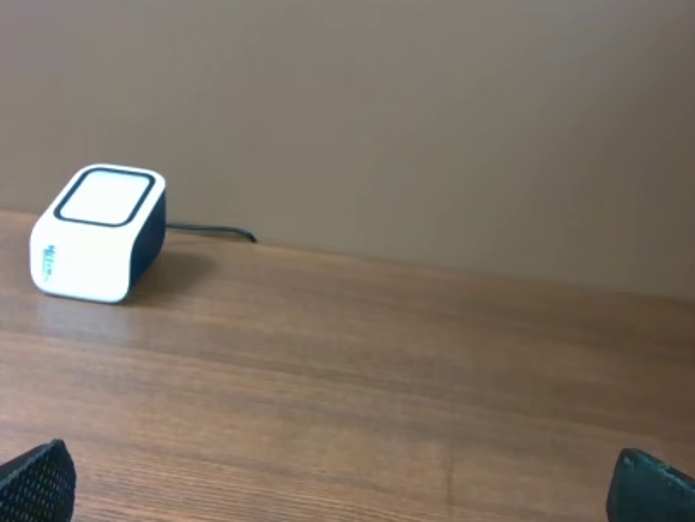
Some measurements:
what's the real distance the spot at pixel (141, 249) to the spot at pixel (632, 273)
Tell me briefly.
About 52.1 centimeters apart.
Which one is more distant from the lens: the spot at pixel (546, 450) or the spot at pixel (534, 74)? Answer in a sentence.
It would be the spot at pixel (534, 74).
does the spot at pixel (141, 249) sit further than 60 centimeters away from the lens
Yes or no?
No.
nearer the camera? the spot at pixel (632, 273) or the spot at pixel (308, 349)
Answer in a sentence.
It's the spot at pixel (308, 349).
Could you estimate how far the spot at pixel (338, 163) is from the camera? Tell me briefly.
Around 59.8 centimeters.
